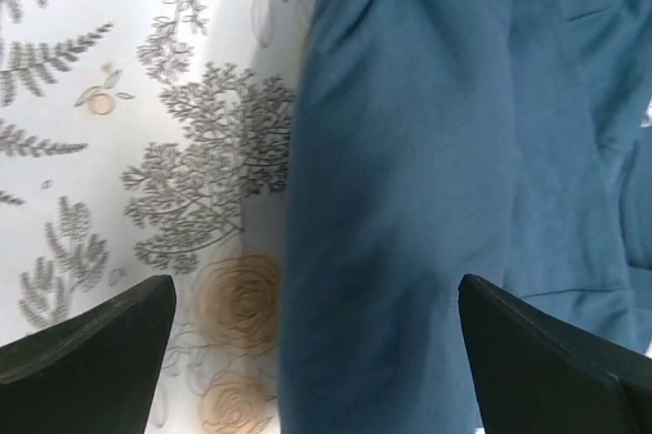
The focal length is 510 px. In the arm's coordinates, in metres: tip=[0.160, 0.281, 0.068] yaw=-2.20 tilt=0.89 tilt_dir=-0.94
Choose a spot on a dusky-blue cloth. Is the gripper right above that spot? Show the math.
Dusky-blue cloth: pixel (481, 75)
Where the gripper would land: (313, 286)
Gap right in the picture ≈ 0.056 m
Gap up in the picture ≈ 0.067 m
Picture right, in the arm's axes = (cos(yaw), sin(yaw)) = (cos(-2.20), sin(-2.20)) = (-0.589, -0.808)
Picture up, in the arm's axes = (-sin(yaw), cos(yaw)) = (0.808, -0.589)
Move = gap right × picture right + gap up × picture up = 0.056 × (-0.589, -0.808) + 0.067 × (0.808, -0.589) = (0.021, -0.085) m
Target = tip + move = (0.160, 0.281) + (0.021, -0.085) = (0.181, 0.196) m
Distance to move = √(0.021² + (-0.085)²) = 0.088 m
Lined up (within 0.02 m)? 0.088 ≥ 0.02, so no
